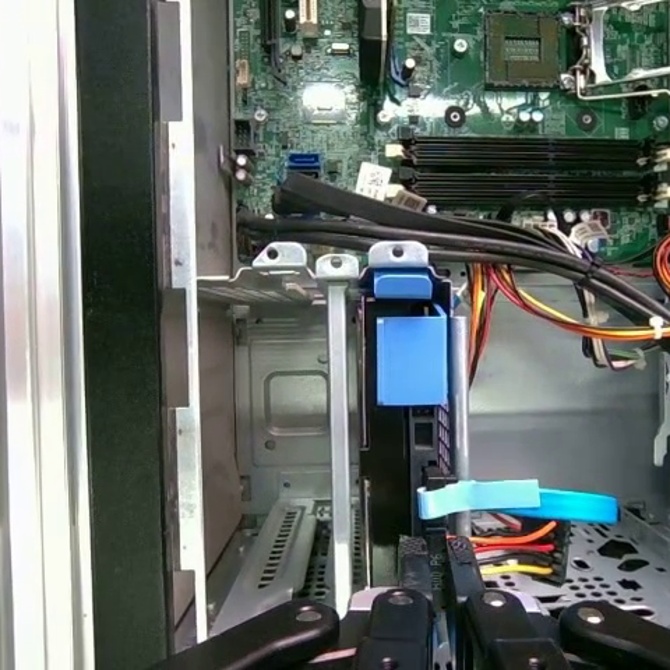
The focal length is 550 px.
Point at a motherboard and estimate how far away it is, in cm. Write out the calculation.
Location: (441, 105)
Edges: (233, 129), (669, 129)
Span in the image = 669 − 233 = 436 px
True span ≈ 24.2 cm
Distance = focal length × true span / span in the image = 550 × 24.2 / 436 = 30.5 cm
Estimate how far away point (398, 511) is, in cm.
16.7
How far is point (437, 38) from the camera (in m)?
0.303
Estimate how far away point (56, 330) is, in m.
0.306
